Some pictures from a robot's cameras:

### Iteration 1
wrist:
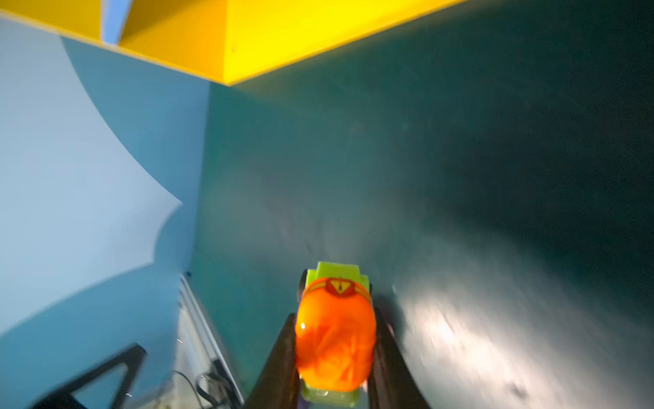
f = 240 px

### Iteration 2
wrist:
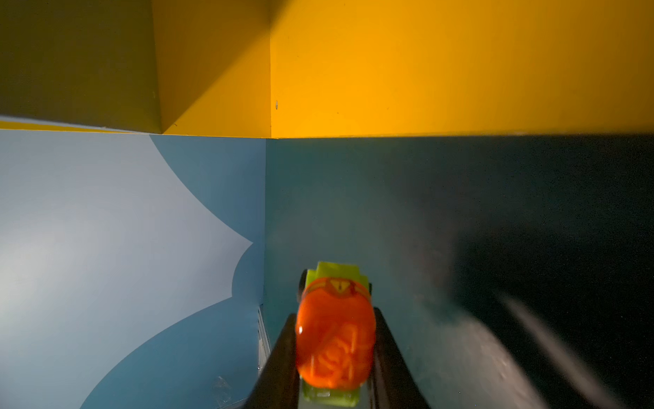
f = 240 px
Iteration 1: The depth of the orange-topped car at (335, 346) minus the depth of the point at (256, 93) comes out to -23 cm.
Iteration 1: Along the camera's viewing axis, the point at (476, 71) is 13 cm out.

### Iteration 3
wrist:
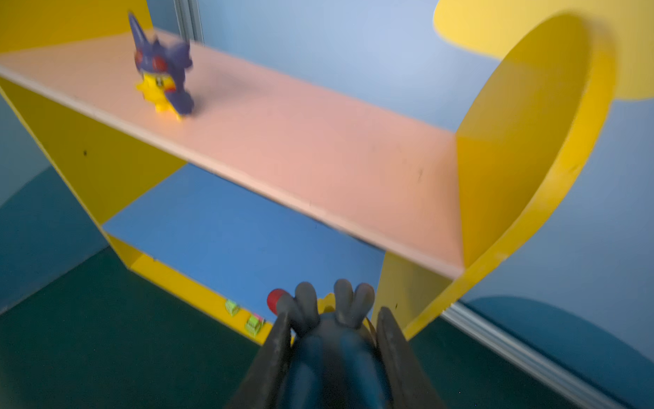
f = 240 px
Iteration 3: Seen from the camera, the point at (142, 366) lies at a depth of 43 cm.
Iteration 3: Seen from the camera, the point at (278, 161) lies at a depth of 19 cm.
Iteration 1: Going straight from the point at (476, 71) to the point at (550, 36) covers 3 cm.
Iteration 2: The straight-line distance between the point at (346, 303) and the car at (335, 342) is 1 cm.
